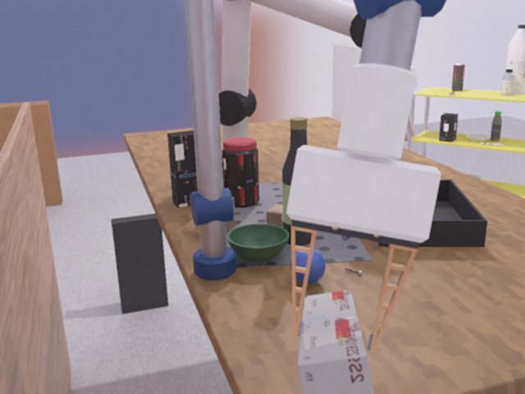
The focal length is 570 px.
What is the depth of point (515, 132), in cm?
595.4
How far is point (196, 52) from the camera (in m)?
0.823
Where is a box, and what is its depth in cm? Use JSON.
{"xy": [332, 346], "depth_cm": 41.0}
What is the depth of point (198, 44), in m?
0.819
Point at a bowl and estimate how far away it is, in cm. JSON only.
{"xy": [257, 240], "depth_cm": 103.7}
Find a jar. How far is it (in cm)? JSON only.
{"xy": [241, 171], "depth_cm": 121.3}
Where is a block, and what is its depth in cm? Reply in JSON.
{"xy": [275, 215], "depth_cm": 113.3}
